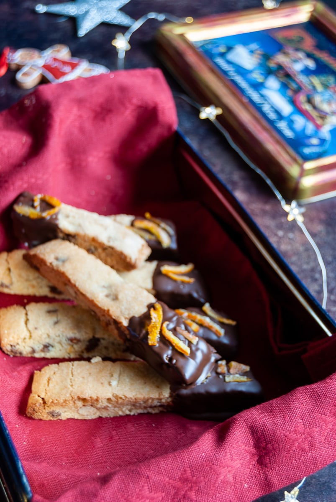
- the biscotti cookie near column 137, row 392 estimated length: 99 millimetres
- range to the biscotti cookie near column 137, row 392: 306 millimetres
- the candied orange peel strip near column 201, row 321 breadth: 5 millimetres
